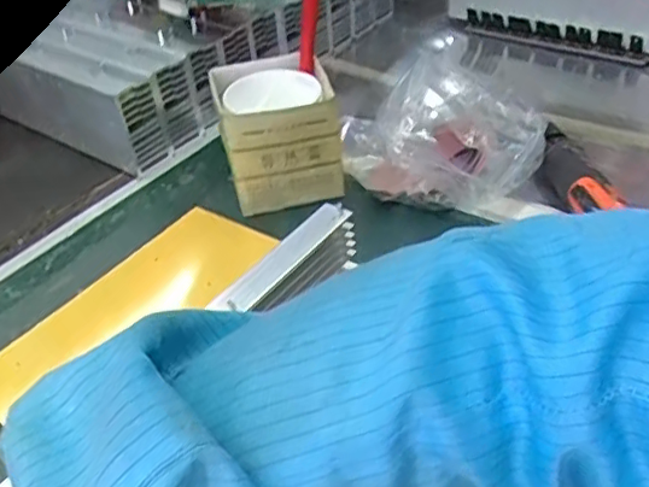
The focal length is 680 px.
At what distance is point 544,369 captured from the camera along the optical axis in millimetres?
185

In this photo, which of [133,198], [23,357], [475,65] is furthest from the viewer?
[475,65]

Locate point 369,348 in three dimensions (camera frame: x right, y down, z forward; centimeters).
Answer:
(1.4, 3.2, 20.4)

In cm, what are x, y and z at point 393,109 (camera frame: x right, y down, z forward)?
(6.2, -12.1, 61.2)

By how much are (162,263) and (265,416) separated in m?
0.44

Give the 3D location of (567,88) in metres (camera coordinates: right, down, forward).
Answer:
(0.325, -0.207, 0.911)

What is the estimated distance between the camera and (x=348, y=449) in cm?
19.4

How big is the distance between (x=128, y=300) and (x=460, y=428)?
0.45 m

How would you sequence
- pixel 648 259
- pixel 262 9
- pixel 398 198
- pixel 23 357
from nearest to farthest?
pixel 648 259 → pixel 23 357 → pixel 398 198 → pixel 262 9

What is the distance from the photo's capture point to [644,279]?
0.600 feet

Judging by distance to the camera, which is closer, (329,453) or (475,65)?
(329,453)

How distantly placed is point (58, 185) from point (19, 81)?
150 mm

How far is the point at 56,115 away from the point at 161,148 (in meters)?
0.14

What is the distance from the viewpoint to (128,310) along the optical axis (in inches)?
23.12

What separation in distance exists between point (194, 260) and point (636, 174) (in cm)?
46.1

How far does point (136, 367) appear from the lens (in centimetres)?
20.7

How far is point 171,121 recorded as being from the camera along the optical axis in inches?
30.15

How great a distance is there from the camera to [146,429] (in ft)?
0.63

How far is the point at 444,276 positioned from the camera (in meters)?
0.21

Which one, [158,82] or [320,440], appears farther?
[158,82]

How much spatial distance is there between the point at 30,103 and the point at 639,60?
2.420 ft

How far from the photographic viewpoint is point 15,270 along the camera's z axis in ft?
2.10
